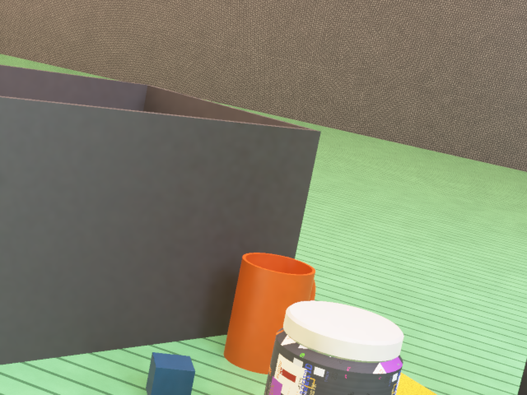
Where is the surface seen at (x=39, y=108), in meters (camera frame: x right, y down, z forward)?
(-0.175, -0.070, 0.691)

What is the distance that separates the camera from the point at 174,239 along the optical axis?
82.6 centimetres

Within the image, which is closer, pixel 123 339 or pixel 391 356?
pixel 391 356

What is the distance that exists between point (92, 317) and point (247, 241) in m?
0.188

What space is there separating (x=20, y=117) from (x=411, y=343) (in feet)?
1.750

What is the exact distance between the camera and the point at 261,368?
2.692ft

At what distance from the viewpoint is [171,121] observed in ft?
2.586

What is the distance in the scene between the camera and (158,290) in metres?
0.829

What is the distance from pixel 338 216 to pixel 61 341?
104.3 cm

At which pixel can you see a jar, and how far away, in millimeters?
(334, 352), 565 millimeters

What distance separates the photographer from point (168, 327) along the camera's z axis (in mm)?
850

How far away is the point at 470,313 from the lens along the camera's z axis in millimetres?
1191

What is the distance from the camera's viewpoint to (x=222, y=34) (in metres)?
4.207

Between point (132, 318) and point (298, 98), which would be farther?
point (298, 98)

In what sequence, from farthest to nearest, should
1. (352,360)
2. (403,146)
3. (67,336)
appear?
(403,146)
(67,336)
(352,360)

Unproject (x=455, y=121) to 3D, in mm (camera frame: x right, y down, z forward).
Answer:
(834, -331, 3834)

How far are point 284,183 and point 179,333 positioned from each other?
0.618 ft

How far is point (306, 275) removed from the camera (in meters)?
0.817

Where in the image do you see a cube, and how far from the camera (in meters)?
(170, 374), 0.705 meters
